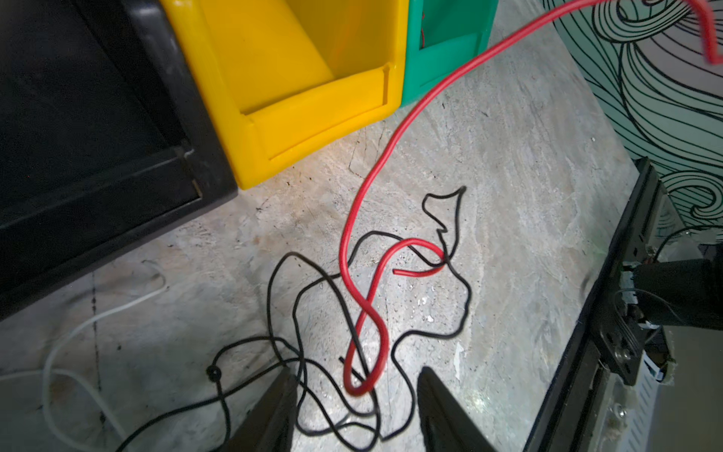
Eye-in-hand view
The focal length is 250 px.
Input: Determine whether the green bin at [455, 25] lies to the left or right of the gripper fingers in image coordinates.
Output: right
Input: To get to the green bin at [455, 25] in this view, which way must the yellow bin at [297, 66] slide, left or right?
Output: right
